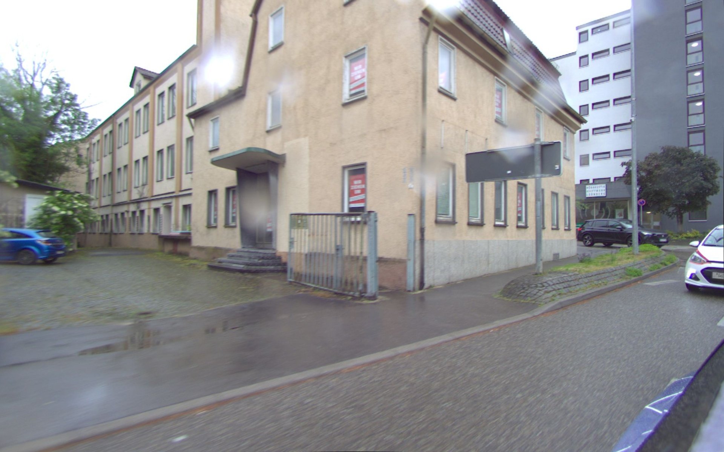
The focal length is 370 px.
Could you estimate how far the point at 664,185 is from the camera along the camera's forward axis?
26.9m

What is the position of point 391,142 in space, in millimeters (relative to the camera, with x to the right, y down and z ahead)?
(848, -1887, 9201)

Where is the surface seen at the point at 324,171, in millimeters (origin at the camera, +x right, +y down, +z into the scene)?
(-944, -1417, 10906)

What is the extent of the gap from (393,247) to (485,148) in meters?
3.34

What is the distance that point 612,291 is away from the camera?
817 centimetres

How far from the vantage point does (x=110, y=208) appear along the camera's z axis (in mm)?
32348

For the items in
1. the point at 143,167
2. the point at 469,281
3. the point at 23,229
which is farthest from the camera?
the point at 143,167

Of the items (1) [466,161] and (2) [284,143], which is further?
(2) [284,143]

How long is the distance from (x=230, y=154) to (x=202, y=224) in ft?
18.0

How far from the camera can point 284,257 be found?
12.0 meters

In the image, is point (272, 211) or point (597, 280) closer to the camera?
point (597, 280)

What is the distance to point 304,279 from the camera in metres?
9.22

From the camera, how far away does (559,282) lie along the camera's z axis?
24.7 ft

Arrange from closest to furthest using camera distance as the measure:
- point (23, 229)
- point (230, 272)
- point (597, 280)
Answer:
point (597, 280) < point (230, 272) < point (23, 229)

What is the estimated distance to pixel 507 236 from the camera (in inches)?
477

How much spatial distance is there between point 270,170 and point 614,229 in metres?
20.0

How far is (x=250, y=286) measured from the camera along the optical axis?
924 cm

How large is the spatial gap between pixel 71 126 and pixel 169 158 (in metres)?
11.5

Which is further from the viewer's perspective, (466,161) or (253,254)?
(253,254)

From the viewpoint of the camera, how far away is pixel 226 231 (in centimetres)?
1496

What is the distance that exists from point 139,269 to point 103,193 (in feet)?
91.8

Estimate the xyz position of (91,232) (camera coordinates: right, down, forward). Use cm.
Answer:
(-2641, 105, 3723)

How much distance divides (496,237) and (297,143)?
22.3ft
